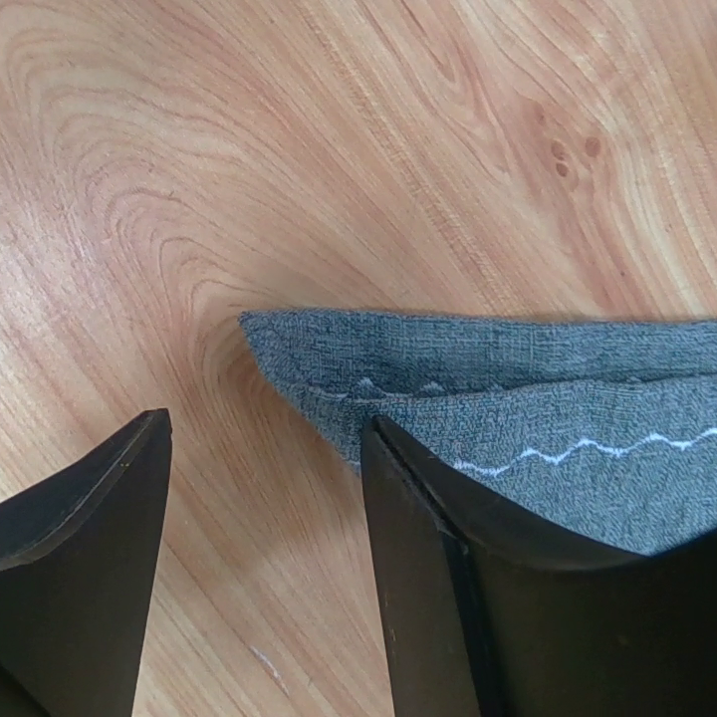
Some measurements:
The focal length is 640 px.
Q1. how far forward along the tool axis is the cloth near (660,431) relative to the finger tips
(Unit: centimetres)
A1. ~2 centimetres

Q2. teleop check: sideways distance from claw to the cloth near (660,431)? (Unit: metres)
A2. right by 0.12 metres

